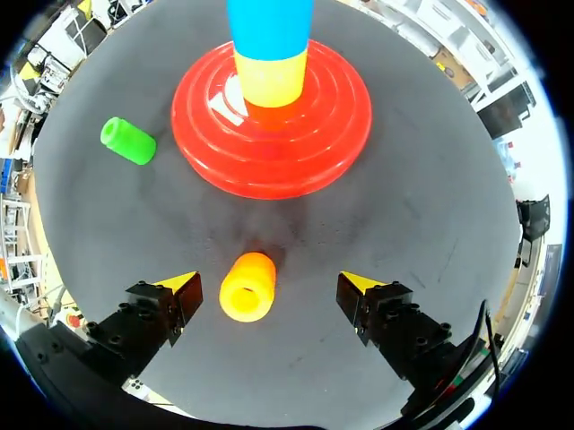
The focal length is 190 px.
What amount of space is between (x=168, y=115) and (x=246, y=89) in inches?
3.65

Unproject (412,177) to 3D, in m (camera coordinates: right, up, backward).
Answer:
(0.123, 0.029, -0.139)

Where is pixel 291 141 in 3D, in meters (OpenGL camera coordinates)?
(0.009, 0.043, -0.116)

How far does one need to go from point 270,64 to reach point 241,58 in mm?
17

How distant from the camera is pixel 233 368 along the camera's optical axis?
0.125 metres

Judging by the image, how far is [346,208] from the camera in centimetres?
13.7

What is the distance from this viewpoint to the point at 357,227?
13.5cm

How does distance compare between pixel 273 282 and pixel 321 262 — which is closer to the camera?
pixel 273 282

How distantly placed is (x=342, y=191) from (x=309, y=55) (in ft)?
0.402

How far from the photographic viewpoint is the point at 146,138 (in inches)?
5.05

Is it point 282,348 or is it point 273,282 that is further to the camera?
point 282,348

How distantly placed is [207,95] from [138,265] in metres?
0.158

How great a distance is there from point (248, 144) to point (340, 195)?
0.076 metres

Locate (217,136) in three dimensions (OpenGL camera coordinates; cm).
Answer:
(-4.0, 4.9, -11.7)

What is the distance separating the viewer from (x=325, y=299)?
0.130 meters

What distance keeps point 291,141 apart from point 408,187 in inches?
4.40

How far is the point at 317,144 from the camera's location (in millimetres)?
116

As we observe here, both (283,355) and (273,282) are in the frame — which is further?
(283,355)

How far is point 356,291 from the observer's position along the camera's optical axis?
0.262 feet

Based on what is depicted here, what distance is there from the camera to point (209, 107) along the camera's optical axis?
11.9cm

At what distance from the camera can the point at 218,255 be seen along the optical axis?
135mm
